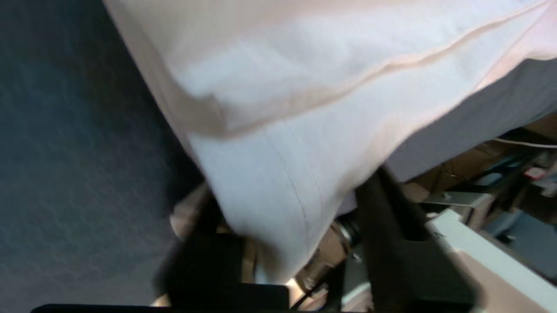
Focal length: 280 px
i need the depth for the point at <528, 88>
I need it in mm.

275

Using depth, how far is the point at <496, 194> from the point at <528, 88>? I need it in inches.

12.6

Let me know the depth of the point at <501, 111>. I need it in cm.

27.5

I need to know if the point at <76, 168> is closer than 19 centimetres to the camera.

Yes

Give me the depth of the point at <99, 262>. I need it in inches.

4.4

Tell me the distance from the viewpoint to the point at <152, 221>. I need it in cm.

11.5

